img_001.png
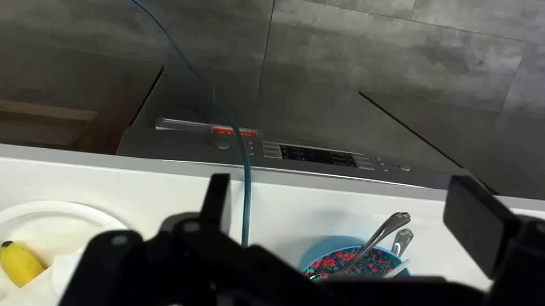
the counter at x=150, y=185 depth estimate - 0.51 m.
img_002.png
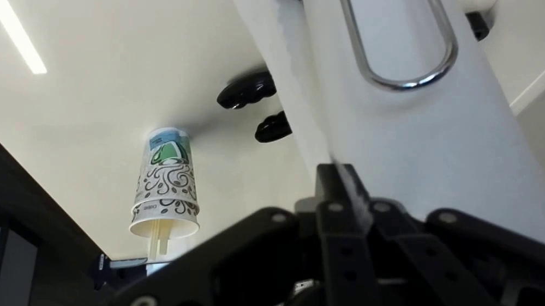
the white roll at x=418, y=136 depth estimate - 0.19 m.
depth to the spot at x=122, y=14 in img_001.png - 1.28 m.
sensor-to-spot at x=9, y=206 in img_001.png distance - 0.49 m.
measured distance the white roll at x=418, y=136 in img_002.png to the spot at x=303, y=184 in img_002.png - 0.61 m.
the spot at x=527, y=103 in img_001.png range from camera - 1.57 m.
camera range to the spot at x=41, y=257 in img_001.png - 0.52 m.
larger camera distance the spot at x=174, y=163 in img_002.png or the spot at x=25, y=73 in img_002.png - The spot at x=174, y=163 in img_002.png.
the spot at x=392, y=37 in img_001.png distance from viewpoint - 1.41 m.
